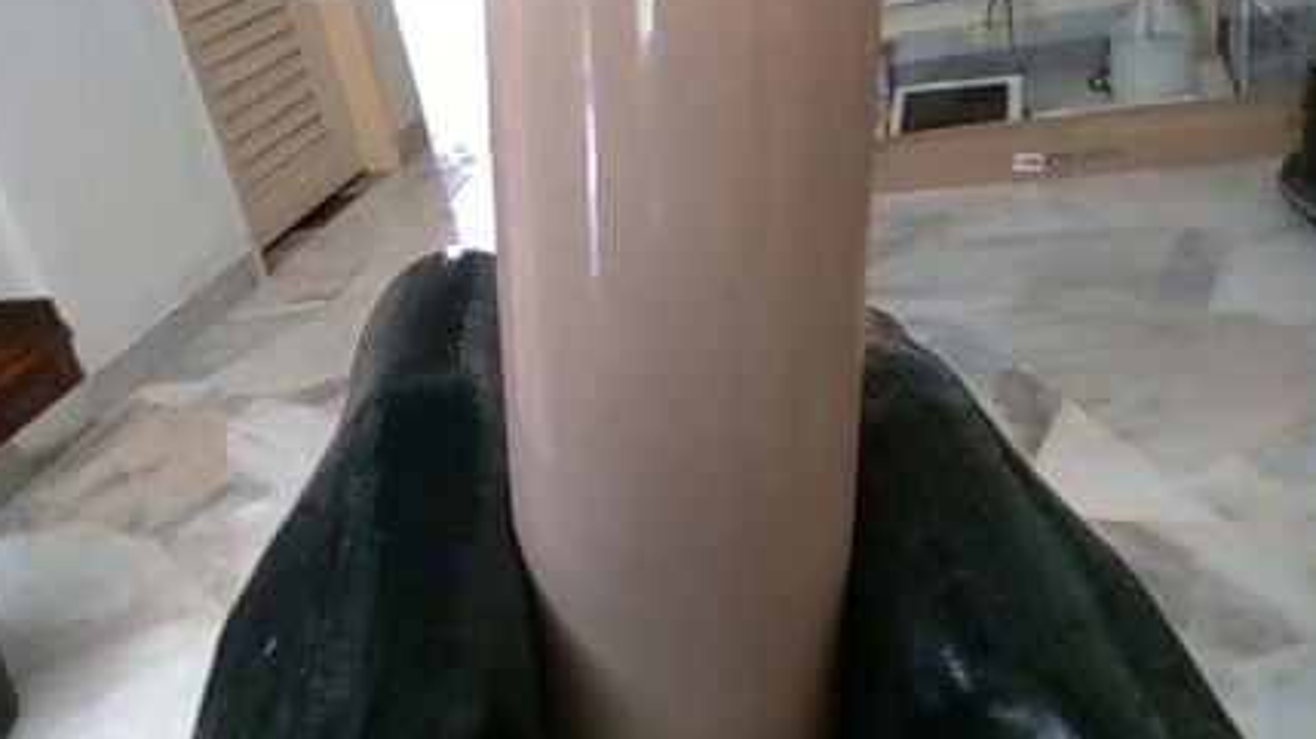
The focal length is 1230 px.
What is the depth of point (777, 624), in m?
0.061
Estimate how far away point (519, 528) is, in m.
0.063
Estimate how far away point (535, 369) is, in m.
0.060
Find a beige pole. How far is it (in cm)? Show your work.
Location: (679, 256)
Endpoints: (504, 348), (860, 348)
Size in pixels = 860 - 504 = 356 px
Physical size ≈ 1.7 cm
Distance = focal length · physical size / size in pixels = 1230 · 1.7 / 356 = 5.9 cm
